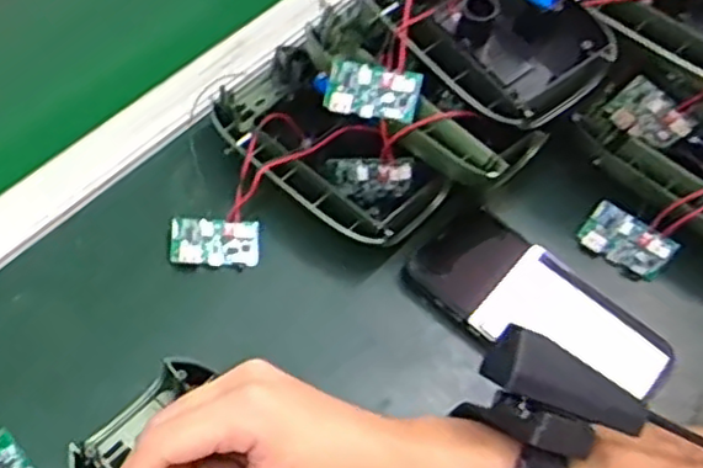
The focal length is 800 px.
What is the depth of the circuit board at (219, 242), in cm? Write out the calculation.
Opposite edges: (169, 240), (259, 245)
Real size ≈ 5.8 cm
Size in pixels = √((259 - 169)² + (245 - 240)²) = 90 px
Depth = focal length × real size / size in pixels = 800 × 5.8 / 90 = 51.6 cm
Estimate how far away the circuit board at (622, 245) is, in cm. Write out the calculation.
Opposite edges: (587, 218), (665, 265)
Real size ≈ 6.1 cm
Size in pixels = √((665 - 587)² + (265 - 218)²) = 91 px
Depth = focal length × real size / size in pixels = 800 × 6.1 / 91 = 53.6 cm
